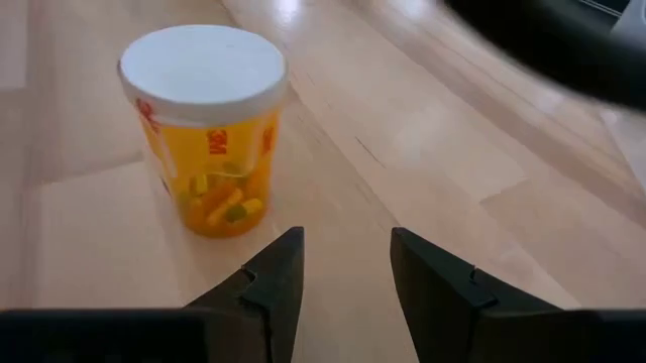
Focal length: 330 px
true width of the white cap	41 mm.
